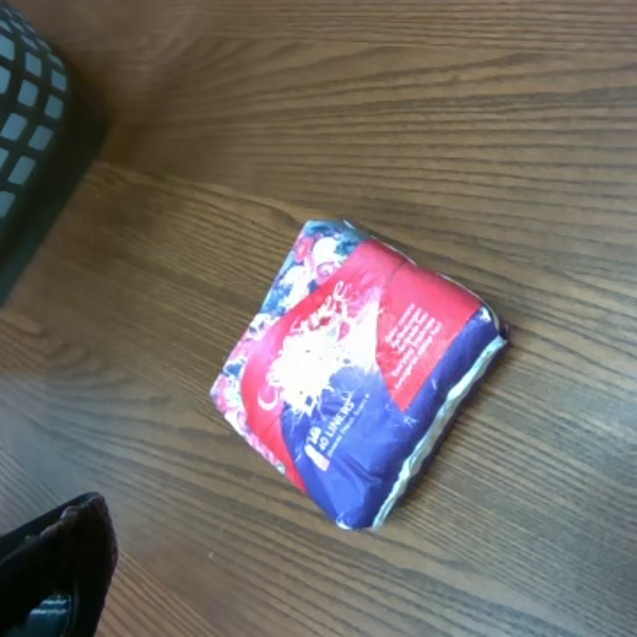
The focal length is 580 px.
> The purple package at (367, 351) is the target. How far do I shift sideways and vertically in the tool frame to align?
Left 1.1 centimetres / down 6.3 centimetres
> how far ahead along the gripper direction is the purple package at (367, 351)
Around 18.0 centimetres
